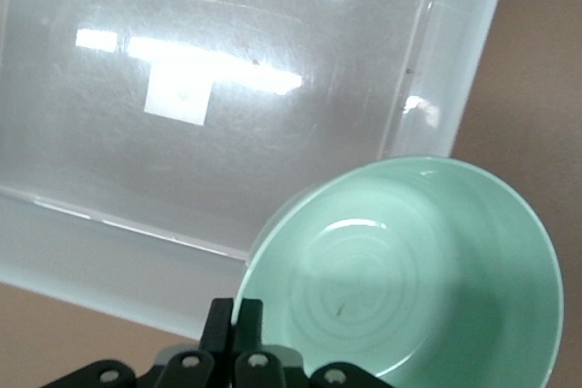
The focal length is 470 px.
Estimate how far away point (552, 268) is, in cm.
15.3
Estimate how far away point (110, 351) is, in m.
0.371
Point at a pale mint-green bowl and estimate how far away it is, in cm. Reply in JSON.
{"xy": [409, 270], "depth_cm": 19.4}
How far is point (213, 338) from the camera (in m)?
0.133
